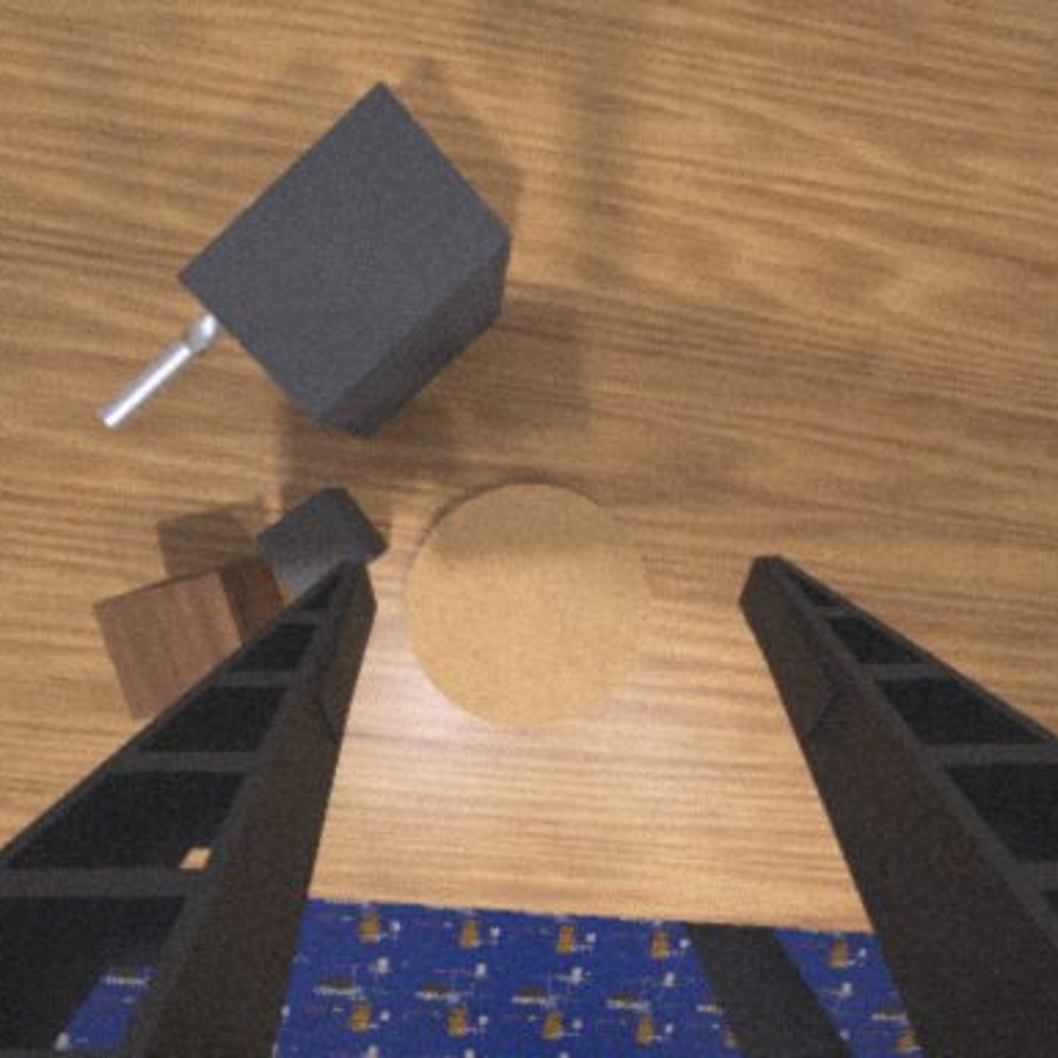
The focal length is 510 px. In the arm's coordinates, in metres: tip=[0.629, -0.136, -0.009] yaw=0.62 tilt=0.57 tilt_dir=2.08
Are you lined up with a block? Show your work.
Block: at (359, 268)
Spot straight below the gripper: (528, 543)
Gap right in the picture: about -0.043 m
Gap up in the picture: about 0.070 m
Picture right, in the arm's axes = (cos(yaw), sin(yaw)) = (cos(0.62), sin(0.62)) = (0.814, 0.581)
Picture up, in the arm's axes = (-sin(yaw), cos(yaw)) = (-0.581, 0.814)
Move = gap right * picture right + gap up * picture up = -0.043 * (0.814, 0.581) + 0.070 * (-0.581, 0.814) = (-0.076, 0.032) m
New position = tip + move = (0.629, -0.136) + (-0.076, 0.032) = (0.553, -0.104) m
Distance to move = sqrt((-0.076)^2 + 0.032^2) = 0.082 m
Lined up (within 0.02 m)? 0.082 >= 0.02, so no
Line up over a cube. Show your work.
Cube: at (318, 538)
Spot straight below the gripper: (528, 543)
Gap right in the picture: about -0.066 m
Gap up in the picture: about 0.006 m
Picture right, in the arm's axes = (cos(yaw), sin(yaw)) = (cos(0.62), sin(0.62)) = (0.814, 0.581)
Picture up, in the arm's axes = (-sin(yaw), cos(yaw)) = (-0.581, 0.814)
Move = gap right * picture right + gap up * picture up = -0.066 * (0.814, 0.581) + 0.006 * (-0.581, 0.814) = (-0.057, -0.033) m
New position = tip + move = (0.629, -0.136) + (-0.057, -0.033) = (0.572, -0.169) m
Distance to move = sqrt((-0.057)^2 + (-0.033)^2) = 0.066 m
Already lined up (within 0.02 m)? 0.066 >= 0.02, so no
